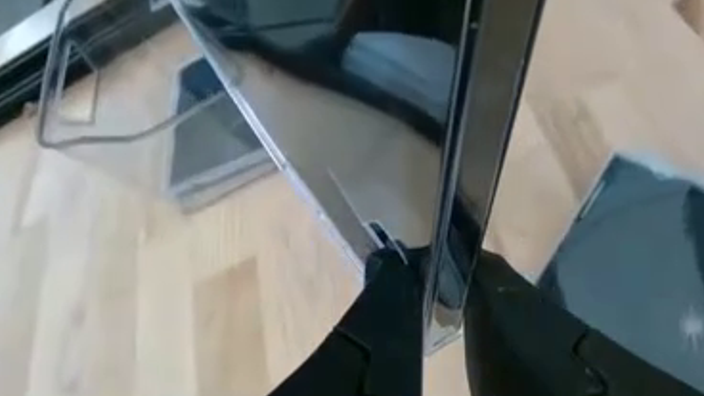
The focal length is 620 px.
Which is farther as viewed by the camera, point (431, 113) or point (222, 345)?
point (222, 345)

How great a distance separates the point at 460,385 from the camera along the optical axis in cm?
29.9

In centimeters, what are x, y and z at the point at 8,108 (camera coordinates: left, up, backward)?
(34.7, 9.2, -63.3)

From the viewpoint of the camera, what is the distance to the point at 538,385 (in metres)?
0.064

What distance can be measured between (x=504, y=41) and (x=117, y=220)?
0.448 m

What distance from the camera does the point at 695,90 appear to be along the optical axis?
307 mm

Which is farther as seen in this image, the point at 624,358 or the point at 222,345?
the point at 222,345

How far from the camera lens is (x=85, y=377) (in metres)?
0.417

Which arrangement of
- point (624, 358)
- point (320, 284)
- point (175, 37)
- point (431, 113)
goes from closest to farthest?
1. point (624, 358)
2. point (431, 113)
3. point (320, 284)
4. point (175, 37)

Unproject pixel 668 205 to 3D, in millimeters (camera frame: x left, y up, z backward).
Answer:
(-151, -4, -288)

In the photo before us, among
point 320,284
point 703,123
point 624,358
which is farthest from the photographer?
point 320,284

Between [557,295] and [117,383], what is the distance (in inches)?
10.92

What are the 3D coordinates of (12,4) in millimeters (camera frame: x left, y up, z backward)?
(1759, 1004, -3208)

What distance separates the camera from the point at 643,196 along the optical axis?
296 millimetres

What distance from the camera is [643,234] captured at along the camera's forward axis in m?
0.288

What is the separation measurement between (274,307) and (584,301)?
0.577ft

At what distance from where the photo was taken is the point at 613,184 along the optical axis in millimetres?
306

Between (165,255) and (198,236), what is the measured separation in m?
0.028

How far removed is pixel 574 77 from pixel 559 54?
21 millimetres

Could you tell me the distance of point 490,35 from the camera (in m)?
0.079

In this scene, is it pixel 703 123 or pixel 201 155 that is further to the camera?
pixel 201 155

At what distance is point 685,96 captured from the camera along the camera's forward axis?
1.013 feet

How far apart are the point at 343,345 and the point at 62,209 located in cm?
51.0
